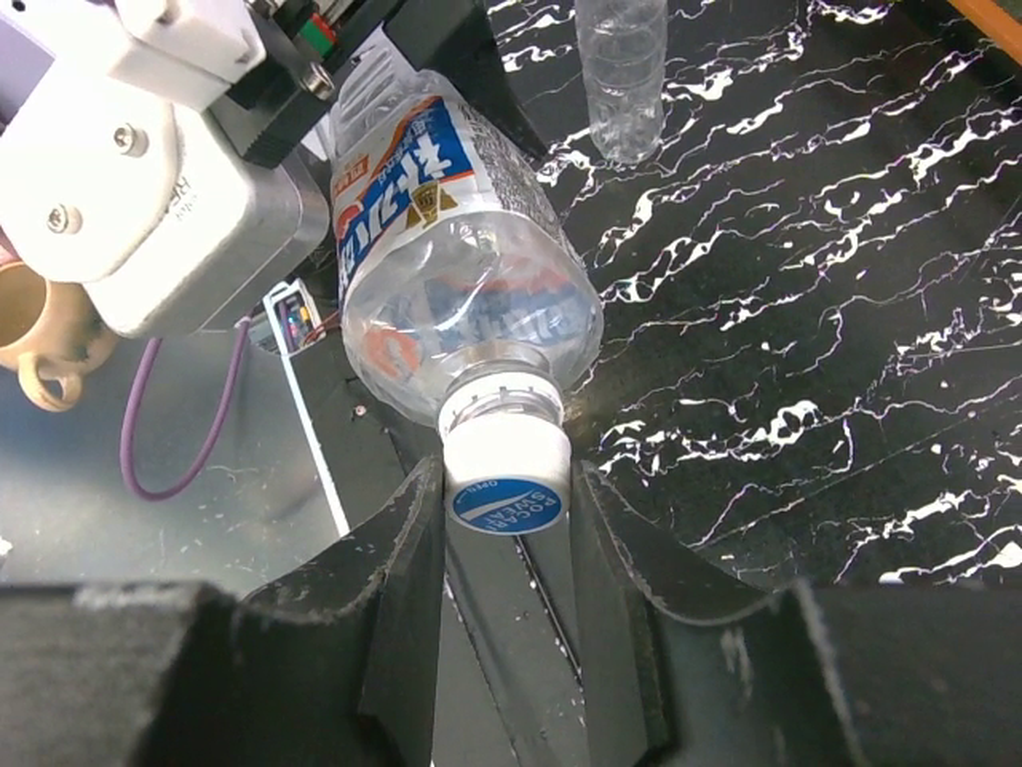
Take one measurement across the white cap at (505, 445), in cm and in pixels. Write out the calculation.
True size ≈ 3.7 cm
Endpoints: (499, 374), (513, 534)
Size in the image = √((513 - 499)² + (534 - 374)²) = 161 px
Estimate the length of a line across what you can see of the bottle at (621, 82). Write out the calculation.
True size ≈ 5.9 cm
Endpoints: (583, 82), (661, 82)
Size in the image = 661 - 583 = 78 px
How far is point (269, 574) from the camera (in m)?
0.51
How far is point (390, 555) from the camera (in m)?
0.09
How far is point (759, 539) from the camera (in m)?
0.44
